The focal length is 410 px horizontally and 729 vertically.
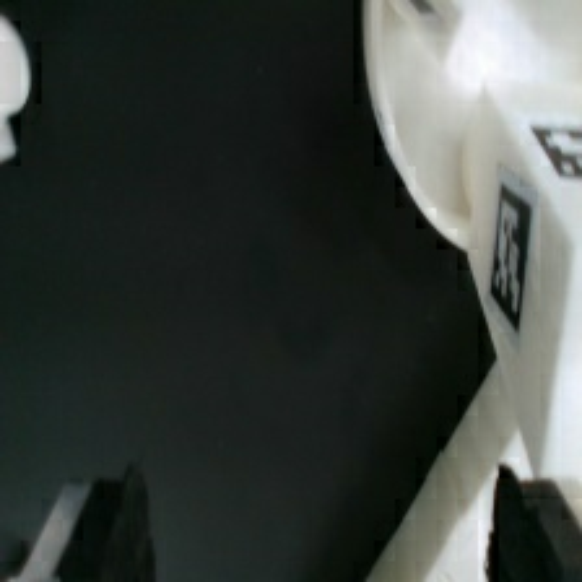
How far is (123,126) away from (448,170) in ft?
0.46

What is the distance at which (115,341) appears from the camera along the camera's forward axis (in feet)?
0.66

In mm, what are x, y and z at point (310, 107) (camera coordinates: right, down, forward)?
(7, -43, 176)

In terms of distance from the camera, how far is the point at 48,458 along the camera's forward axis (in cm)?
21.4

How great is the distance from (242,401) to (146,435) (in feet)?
0.17

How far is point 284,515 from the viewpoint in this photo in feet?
0.70

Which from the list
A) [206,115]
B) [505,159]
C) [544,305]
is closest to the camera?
[544,305]

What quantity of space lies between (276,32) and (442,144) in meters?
0.07

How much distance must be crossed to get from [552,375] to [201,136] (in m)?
0.14

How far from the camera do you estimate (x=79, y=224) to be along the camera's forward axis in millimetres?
190

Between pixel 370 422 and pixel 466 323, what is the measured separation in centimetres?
5.2

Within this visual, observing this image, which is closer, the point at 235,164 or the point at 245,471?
the point at 235,164

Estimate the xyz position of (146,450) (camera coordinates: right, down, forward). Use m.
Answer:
(-0.076, 0.047, 0.210)

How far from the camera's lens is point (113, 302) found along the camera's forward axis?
0.20 m

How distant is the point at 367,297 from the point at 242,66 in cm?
8.0

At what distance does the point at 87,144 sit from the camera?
18.3cm

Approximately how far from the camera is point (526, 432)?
109 millimetres

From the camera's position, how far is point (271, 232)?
187mm

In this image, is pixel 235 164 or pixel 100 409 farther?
pixel 100 409

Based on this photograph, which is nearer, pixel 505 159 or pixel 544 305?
pixel 544 305

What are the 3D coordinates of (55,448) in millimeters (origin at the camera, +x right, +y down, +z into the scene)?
(-123, 47, 212)

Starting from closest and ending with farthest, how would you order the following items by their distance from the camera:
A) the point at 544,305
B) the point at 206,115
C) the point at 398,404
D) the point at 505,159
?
the point at 544,305 < the point at 505,159 < the point at 206,115 < the point at 398,404

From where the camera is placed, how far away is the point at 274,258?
18.9cm
